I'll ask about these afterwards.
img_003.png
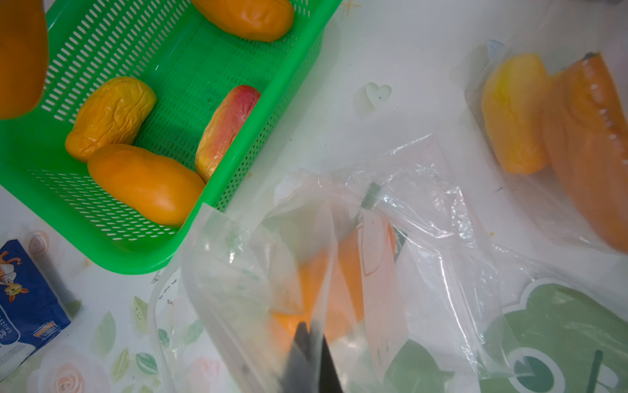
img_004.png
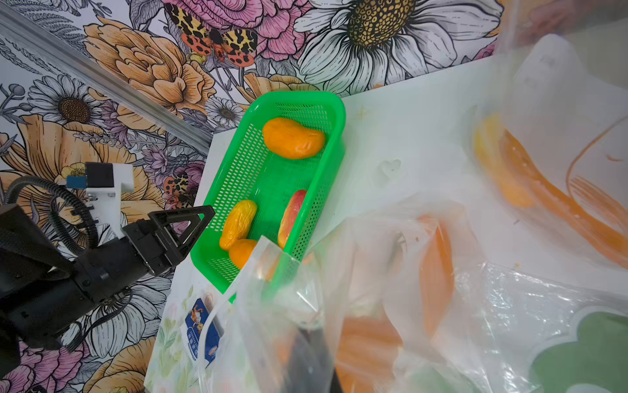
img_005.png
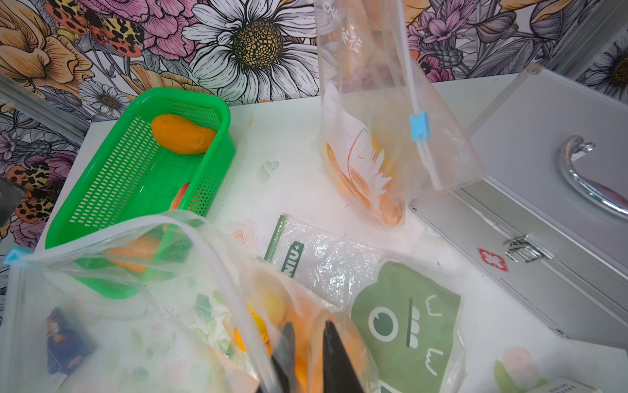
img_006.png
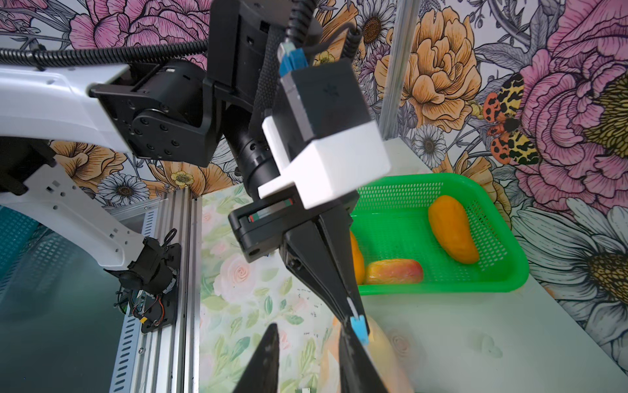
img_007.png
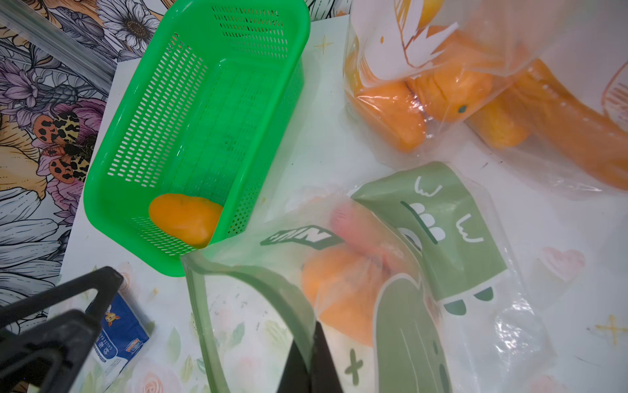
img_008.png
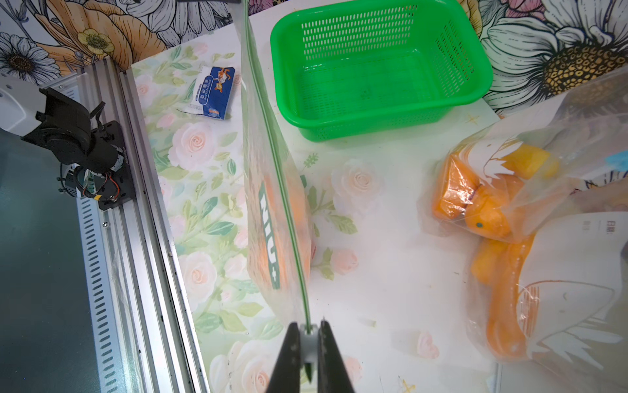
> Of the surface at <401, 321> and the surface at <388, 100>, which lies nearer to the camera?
surface at <401, 321>
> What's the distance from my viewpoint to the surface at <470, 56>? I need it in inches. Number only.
15.3
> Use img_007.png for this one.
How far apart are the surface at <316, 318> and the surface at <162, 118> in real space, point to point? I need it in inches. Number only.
16.4
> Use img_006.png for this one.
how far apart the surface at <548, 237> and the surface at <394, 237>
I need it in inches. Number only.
10.8
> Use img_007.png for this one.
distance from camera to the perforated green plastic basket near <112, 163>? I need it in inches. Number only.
13.1
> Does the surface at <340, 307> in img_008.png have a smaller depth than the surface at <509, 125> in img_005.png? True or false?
False
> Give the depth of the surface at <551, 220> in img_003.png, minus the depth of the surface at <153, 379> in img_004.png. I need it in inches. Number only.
-12.0
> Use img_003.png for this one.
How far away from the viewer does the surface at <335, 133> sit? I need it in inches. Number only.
11.1
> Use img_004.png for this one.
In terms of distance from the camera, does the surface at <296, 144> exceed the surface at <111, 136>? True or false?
False
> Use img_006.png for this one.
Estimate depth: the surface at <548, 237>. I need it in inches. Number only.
16.5
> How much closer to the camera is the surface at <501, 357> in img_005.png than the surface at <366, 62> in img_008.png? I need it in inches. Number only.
8.2
